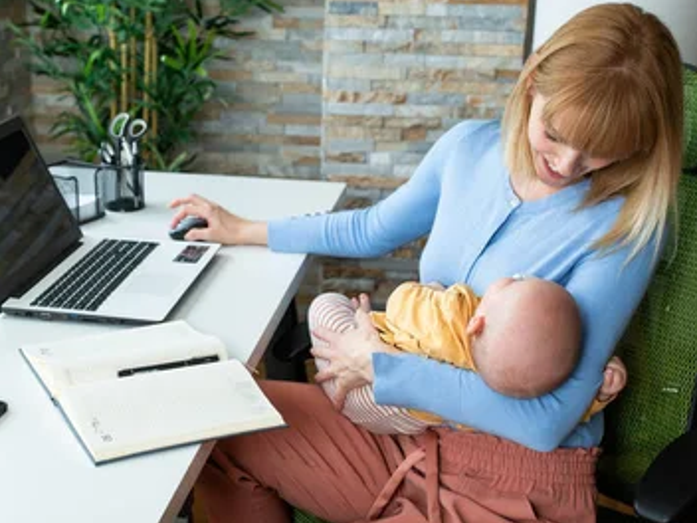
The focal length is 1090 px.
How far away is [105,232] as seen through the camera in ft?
6.50

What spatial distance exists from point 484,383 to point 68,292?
0.66m

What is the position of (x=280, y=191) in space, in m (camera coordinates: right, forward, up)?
(-0.15, 2.32, 0.15)

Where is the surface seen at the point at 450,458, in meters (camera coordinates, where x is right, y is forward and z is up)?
(0.14, 1.49, -0.27)

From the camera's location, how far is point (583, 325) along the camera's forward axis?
1.43 metres

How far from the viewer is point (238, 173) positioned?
354cm

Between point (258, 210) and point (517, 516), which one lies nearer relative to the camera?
point (517, 516)

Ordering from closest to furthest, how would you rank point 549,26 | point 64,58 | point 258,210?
point 258,210 → point 549,26 → point 64,58

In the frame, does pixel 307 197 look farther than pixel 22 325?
Yes

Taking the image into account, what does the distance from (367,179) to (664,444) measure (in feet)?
5.46

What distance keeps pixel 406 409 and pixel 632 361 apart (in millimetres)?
358

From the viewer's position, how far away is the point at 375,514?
4.89 feet

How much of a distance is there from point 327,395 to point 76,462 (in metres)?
0.52

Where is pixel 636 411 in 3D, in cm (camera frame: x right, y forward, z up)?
(42, 163, -22)

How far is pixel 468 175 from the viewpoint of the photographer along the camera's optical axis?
168 cm

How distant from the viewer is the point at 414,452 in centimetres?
151

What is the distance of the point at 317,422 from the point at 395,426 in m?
0.13

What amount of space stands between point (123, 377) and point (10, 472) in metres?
0.23

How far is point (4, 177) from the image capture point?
172 centimetres

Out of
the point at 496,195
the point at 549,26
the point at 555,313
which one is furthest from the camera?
the point at 549,26

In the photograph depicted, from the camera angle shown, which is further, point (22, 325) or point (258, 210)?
point (258, 210)

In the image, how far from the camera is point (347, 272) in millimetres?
3274

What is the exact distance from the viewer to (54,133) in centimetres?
339
